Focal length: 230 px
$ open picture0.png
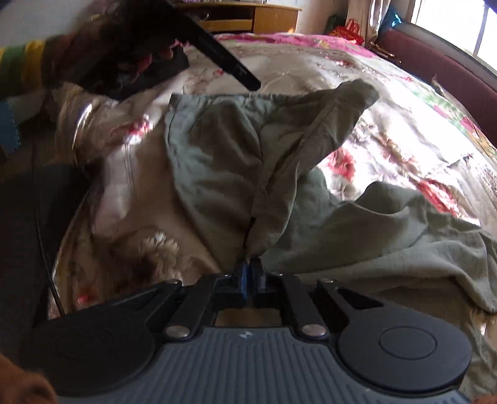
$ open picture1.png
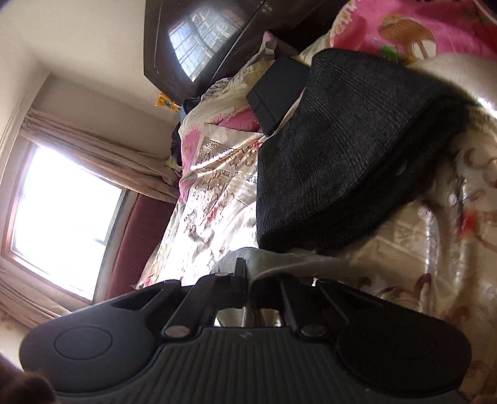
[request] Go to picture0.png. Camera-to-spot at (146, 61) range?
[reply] 18.5 centimetres from the camera.
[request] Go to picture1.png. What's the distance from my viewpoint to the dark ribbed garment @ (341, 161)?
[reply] Maybe 19.1 centimetres.
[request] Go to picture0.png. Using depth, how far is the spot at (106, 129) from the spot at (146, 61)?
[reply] 14.0 centimetres
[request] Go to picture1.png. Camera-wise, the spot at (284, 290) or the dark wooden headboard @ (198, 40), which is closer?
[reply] The nearer one is the spot at (284, 290).
